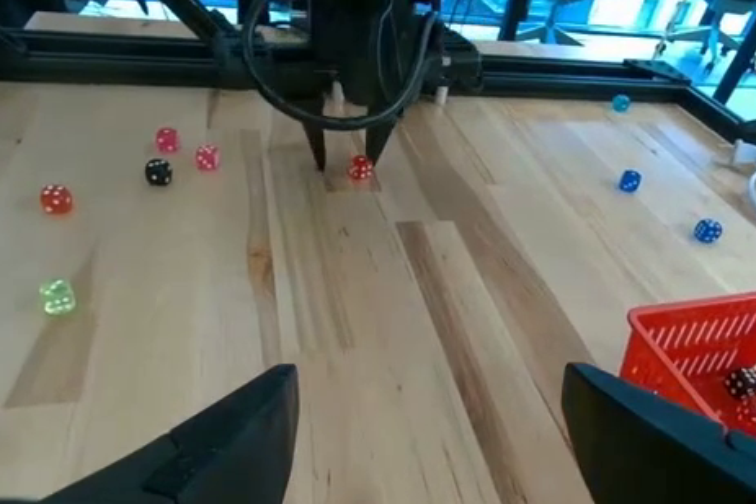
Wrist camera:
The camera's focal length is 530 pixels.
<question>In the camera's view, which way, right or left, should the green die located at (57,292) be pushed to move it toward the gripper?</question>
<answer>Right</answer>
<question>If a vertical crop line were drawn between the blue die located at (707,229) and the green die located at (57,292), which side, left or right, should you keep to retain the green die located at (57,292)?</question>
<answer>Left</answer>
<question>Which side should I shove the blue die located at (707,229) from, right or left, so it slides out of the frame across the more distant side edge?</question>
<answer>Right</answer>
